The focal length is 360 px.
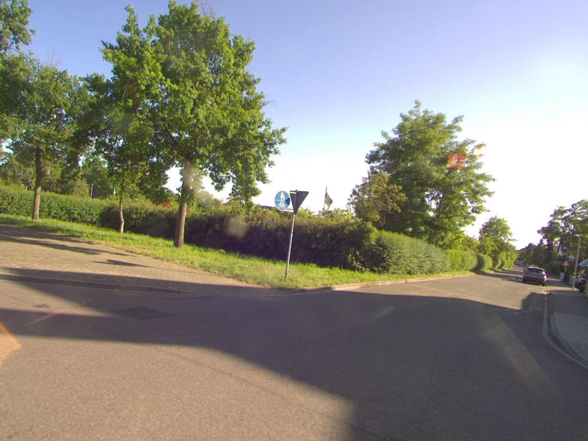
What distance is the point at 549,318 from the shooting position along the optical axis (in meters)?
12.5

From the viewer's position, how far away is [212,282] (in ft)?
32.6

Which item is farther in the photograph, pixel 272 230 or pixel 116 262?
pixel 272 230

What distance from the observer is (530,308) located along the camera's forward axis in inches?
577

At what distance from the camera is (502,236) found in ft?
194

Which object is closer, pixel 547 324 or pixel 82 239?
pixel 547 324

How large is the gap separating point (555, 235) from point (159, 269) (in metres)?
71.5

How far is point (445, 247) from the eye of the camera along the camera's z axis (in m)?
28.6

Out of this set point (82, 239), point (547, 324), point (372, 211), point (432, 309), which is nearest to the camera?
point (432, 309)

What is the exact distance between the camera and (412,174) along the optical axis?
2735 centimetres

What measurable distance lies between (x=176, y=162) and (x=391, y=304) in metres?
12.4

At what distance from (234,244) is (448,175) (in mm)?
15708

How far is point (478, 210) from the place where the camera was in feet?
89.7

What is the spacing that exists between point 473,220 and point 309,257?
51.9 feet

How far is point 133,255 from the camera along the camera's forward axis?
1262 centimetres

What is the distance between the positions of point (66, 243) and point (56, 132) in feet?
34.0

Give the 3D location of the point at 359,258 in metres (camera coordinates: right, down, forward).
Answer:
(3.22, 1.79, 17.81)

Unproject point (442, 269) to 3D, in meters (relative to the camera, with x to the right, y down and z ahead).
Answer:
(10.93, 3.47, 27.10)

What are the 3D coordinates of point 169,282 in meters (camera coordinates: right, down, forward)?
(-3.13, 1.50, 8.95)

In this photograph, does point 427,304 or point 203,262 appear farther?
point 203,262

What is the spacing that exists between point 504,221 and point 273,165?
64.6m

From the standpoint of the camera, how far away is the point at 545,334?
9.28 meters

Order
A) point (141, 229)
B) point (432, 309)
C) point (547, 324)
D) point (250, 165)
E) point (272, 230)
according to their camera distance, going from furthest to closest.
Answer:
point (141, 229), point (272, 230), point (250, 165), point (547, 324), point (432, 309)
